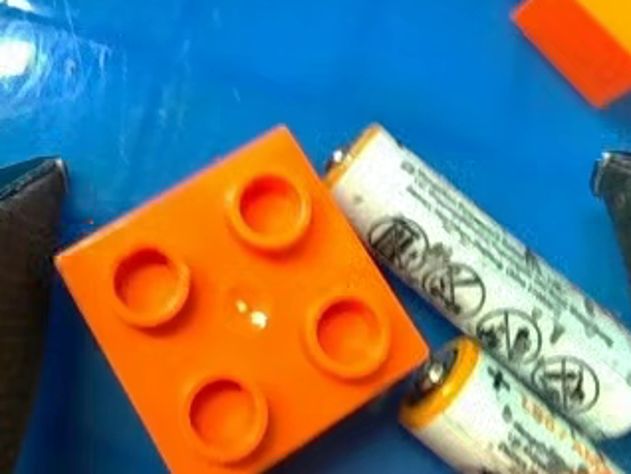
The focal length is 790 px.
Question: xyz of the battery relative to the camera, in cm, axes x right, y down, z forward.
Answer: (2.6, 1.2, 9.7)

